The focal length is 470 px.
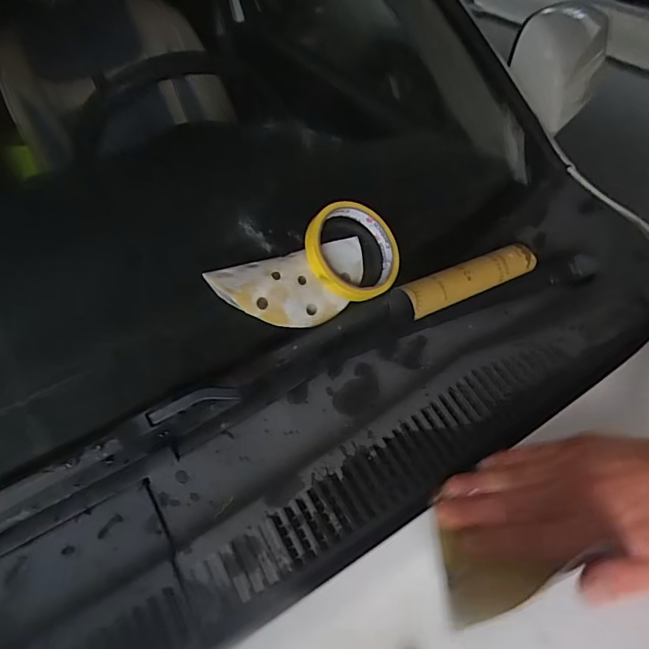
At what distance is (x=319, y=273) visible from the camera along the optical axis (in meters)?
0.404

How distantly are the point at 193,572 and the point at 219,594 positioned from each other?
2.2cm

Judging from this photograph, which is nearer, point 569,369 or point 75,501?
point 75,501

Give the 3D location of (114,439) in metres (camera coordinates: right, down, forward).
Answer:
(-0.154, 0.084, 0.349)

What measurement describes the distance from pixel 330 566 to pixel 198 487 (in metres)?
0.111

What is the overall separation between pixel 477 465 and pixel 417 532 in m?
0.068

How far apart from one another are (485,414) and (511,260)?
151 millimetres

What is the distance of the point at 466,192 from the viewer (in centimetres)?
56.6

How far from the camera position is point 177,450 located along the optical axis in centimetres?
36.1

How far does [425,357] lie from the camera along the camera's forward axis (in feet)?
1.385

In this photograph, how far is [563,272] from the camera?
474 millimetres

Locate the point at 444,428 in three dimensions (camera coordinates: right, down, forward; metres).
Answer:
(0.095, 0.083, 0.377)

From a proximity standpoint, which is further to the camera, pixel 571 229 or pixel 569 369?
pixel 571 229

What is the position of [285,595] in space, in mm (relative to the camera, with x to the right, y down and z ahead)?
(-26, 176, 308)

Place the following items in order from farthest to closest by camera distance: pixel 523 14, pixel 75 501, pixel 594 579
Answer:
pixel 523 14 > pixel 75 501 > pixel 594 579

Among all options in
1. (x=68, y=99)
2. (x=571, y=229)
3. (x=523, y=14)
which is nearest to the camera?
(x=571, y=229)

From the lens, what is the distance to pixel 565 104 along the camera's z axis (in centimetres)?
69.5

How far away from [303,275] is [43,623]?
301 mm

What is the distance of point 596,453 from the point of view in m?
0.318

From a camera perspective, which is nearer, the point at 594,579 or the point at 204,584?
the point at 594,579

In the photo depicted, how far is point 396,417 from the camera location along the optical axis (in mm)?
377

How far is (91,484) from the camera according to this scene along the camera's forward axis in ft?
1.154

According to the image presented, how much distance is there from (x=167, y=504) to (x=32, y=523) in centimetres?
9.3
